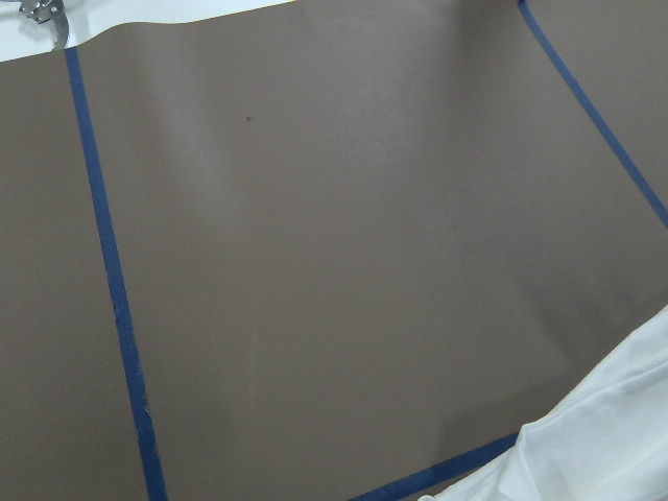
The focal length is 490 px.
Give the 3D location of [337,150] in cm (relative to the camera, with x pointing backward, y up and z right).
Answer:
(-37.7, 8.0, 0.2)

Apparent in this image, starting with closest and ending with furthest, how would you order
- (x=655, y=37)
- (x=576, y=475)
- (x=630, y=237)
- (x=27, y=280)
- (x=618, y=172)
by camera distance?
(x=576, y=475)
(x=27, y=280)
(x=630, y=237)
(x=618, y=172)
(x=655, y=37)

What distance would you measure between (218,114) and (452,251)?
21.0cm

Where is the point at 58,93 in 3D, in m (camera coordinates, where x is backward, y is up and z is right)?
(-0.384, 0.127, -0.219)

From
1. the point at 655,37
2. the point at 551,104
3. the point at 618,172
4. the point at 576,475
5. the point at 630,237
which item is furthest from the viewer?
the point at 655,37

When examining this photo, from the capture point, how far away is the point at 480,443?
0.295 meters

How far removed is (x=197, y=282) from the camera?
1.074 feet

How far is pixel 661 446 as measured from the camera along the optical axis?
0.965 ft

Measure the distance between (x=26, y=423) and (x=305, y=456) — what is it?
0.546 ft

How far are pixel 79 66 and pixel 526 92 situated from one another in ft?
1.218

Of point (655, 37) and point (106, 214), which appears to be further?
point (655, 37)

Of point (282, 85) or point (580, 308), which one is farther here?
point (282, 85)

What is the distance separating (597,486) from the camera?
284mm

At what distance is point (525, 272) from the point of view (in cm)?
34.2

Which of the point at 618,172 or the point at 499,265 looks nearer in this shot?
the point at 499,265

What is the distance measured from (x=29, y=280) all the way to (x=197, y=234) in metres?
0.113

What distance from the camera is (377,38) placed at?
0.427 meters

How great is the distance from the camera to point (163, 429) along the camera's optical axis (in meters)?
0.289

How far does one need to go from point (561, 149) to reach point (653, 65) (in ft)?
0.468

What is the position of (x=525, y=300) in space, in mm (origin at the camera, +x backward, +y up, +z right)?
(-334, -32, 131)

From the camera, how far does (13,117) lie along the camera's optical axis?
0.373m

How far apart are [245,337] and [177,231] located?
3.62 inches

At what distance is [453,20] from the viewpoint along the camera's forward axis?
0.441m
